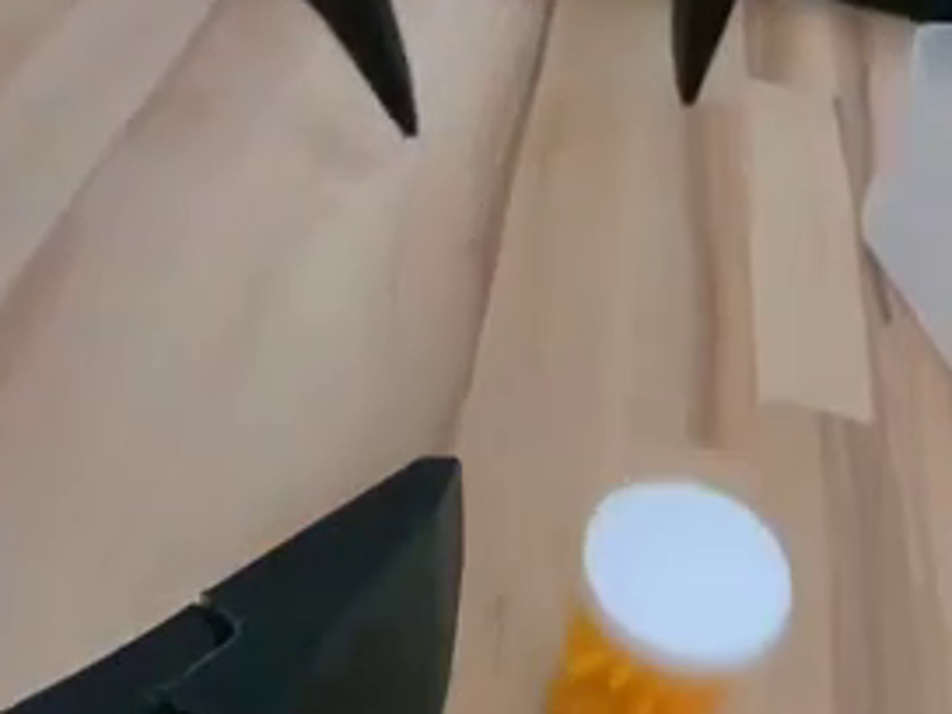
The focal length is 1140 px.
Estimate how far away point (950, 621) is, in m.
0.324
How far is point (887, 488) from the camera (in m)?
0.356
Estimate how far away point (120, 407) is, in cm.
31.0
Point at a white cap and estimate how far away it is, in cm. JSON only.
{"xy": [687, 575], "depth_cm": 23.2}
